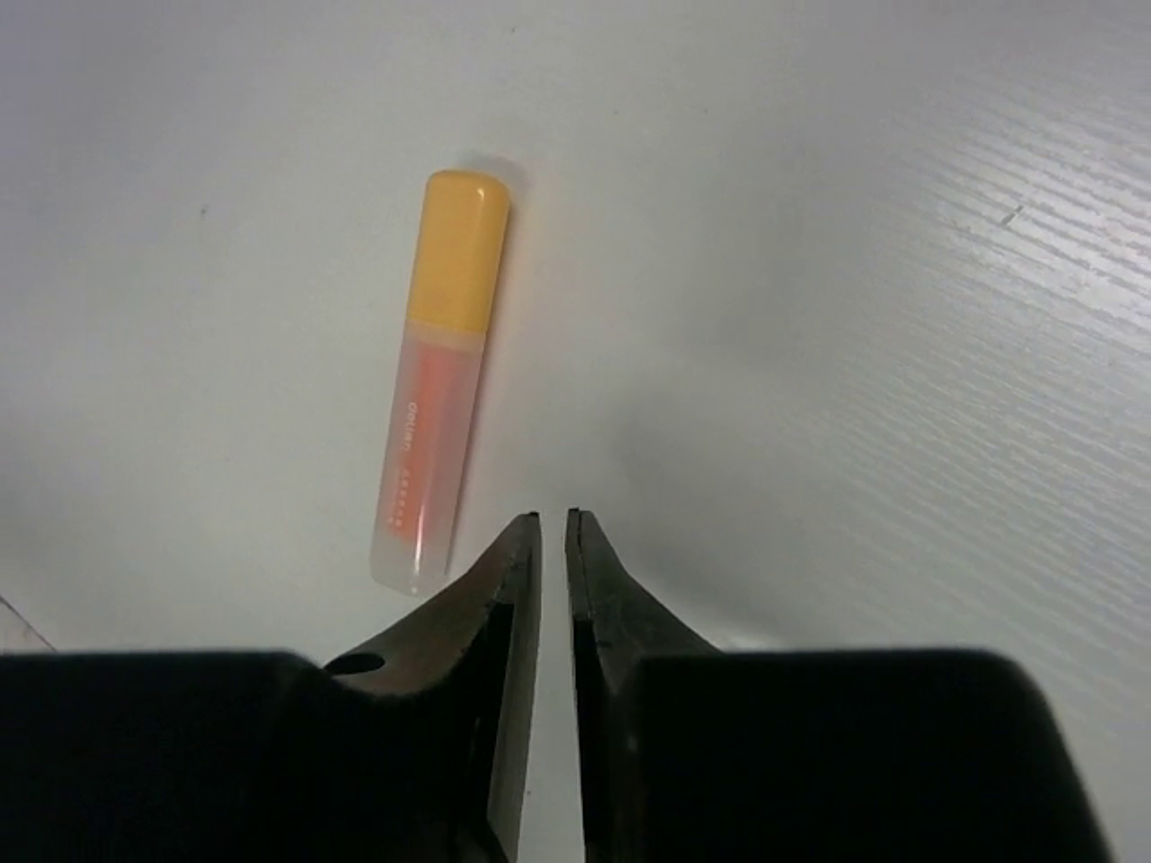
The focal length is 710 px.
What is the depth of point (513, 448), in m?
0.200
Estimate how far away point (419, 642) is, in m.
0.085
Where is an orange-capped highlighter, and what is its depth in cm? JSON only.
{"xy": [464, 202], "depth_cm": 18.2}
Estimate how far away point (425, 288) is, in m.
0.188
